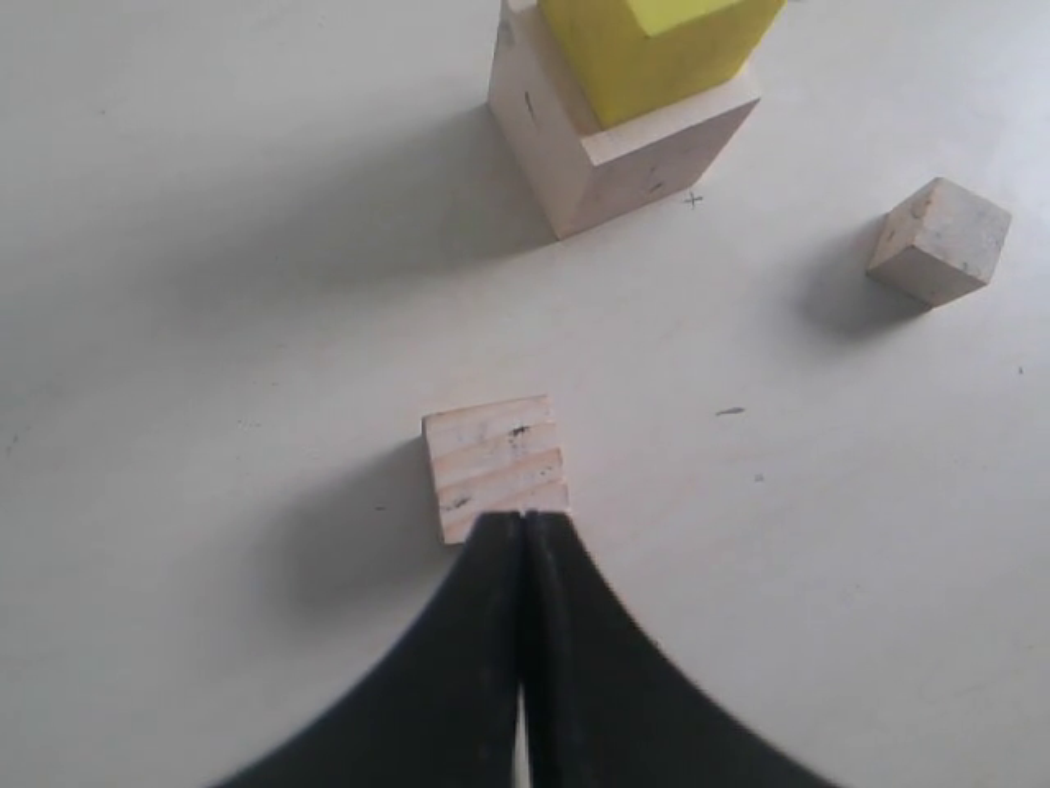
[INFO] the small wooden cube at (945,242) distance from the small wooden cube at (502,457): 22.3 centimeters.
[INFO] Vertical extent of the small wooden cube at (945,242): 4.0 centimeters.
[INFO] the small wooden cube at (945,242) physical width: 5.3 centimeters.
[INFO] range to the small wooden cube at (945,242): 36.3 centimeters.
